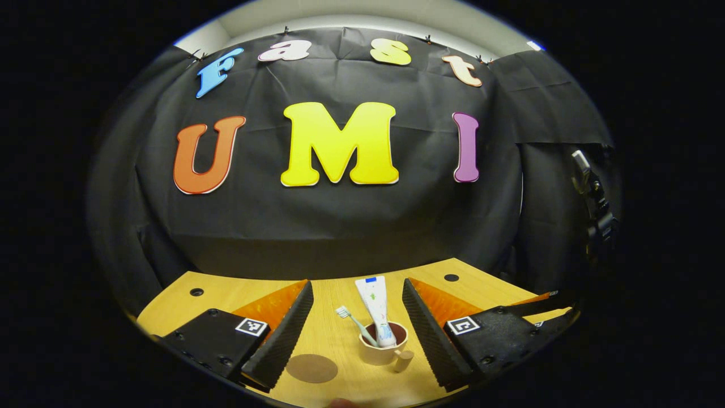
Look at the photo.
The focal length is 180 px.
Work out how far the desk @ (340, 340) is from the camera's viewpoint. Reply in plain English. The distance between the camera and the desk @ (340, 340) comes out to 296 mm.
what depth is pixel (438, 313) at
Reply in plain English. In camera coordinates, pixel (438, 313) has a depth of 89 mm.
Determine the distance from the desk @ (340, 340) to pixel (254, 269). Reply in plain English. From the desk @ (340, 340) to pixel (254, 269) it is 379 mm.
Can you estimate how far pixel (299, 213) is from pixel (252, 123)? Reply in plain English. The actual distance between pixel (252, 123) and pixel (299, 213) is close to 364 mm.
